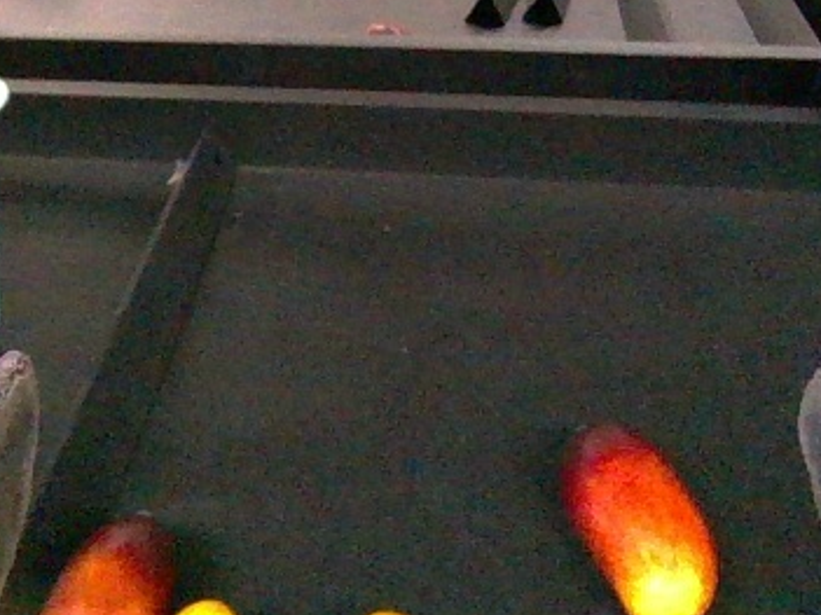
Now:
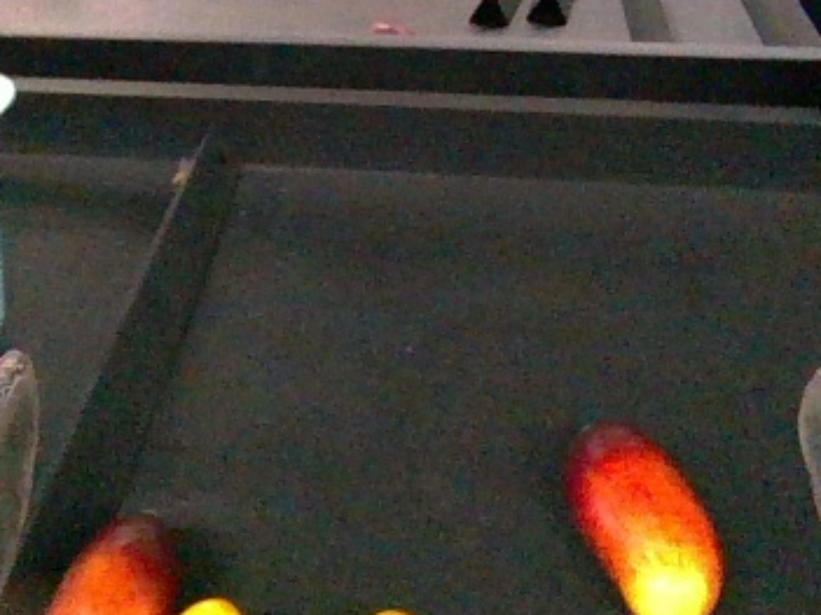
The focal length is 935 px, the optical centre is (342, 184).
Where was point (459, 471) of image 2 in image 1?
[454, 471]
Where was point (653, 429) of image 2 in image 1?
[649, 428]
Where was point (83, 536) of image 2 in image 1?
[78, 538]
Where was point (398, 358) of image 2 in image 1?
[394, 359]
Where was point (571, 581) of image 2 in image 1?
[567, 581]
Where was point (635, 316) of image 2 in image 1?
[630, 316]
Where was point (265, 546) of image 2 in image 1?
[260, 547]
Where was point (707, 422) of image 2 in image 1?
[703, 421]
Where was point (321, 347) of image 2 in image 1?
[317, 348]
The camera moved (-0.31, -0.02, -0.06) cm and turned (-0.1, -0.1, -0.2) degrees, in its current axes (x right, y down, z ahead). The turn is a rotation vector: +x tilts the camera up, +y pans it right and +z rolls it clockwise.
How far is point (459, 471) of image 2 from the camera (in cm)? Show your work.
Match in image 1: (454, 471)
Lens distortion: small
With the camera's turn undone = (454, 471) rotated by (0.1, 0.1, 0.2) degrees = (455, 470)
Shift in x = 455 - 459 = -4 px, too small to triangulate
Estimated depth ~ 57.7 cm
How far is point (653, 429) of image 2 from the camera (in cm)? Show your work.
Match in image 1: (649, 428)
Lens distortion: small
With the camera's turn undone = (649, 428) rotated by (0.1, 0.1, 0.2) degrees = (650, 427)
Shift in x = 650 - 653 = -3 px, too small to triangulate
Estimated depth ~ 60.0 cm
